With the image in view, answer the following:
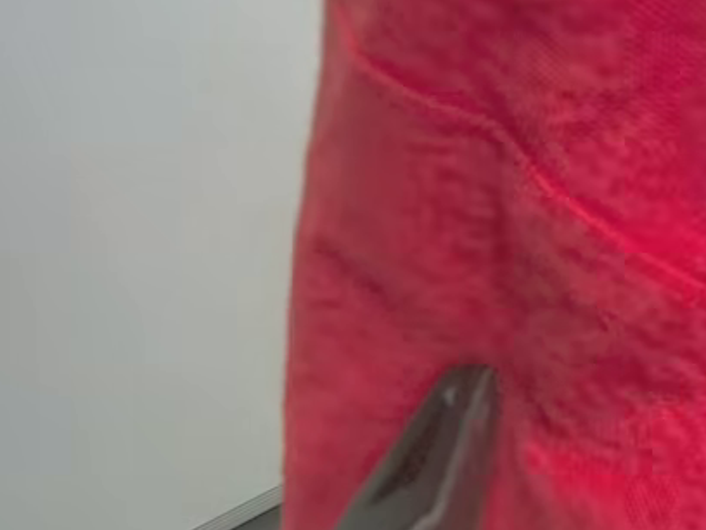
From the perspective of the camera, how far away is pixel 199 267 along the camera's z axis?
0.546 m

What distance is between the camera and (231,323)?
57.5 cm

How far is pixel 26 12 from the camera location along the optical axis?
1.466 ft

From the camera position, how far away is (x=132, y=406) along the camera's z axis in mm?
570

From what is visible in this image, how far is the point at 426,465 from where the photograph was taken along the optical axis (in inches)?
3.61

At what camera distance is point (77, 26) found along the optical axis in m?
0.458

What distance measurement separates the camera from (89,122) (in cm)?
48.1

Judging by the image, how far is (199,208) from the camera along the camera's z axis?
0.530 meters

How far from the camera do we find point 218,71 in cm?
49.7

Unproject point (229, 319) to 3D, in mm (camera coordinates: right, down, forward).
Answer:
(-72, 35, 574)

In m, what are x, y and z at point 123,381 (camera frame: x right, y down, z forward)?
(-0.129, 0.070, 0.558)

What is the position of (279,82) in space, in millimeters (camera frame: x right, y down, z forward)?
(-37, -101, 515)
